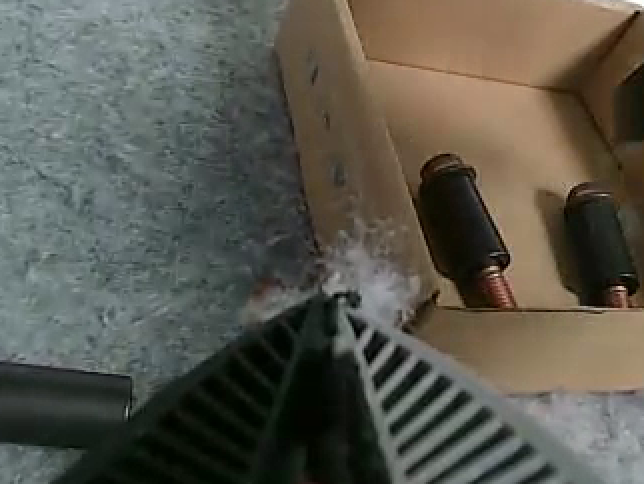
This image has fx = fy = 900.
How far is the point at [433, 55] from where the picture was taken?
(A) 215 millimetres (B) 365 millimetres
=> B
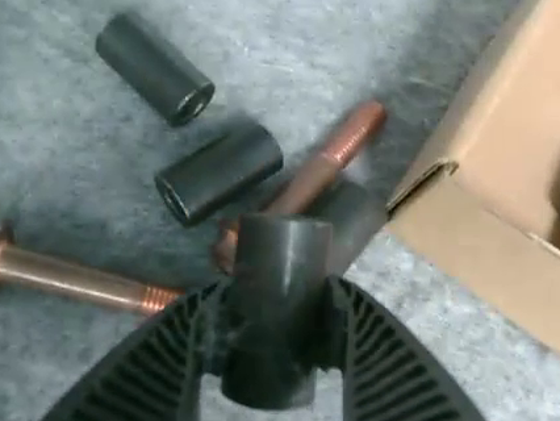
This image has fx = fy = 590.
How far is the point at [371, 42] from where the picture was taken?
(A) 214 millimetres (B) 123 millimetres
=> A
